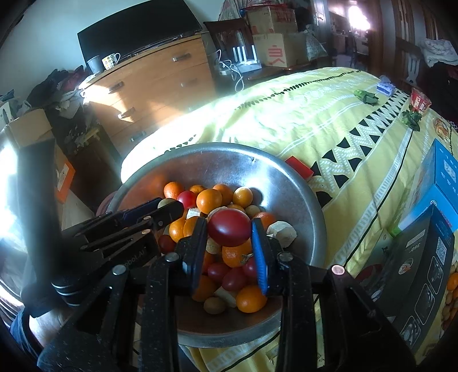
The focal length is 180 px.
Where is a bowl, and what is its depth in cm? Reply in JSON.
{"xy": [286, 183], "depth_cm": 24.4}
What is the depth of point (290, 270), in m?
0.064
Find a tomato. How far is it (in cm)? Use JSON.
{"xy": [229, 227], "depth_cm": 11.1}
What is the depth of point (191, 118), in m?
0.520
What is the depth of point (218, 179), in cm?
29.8
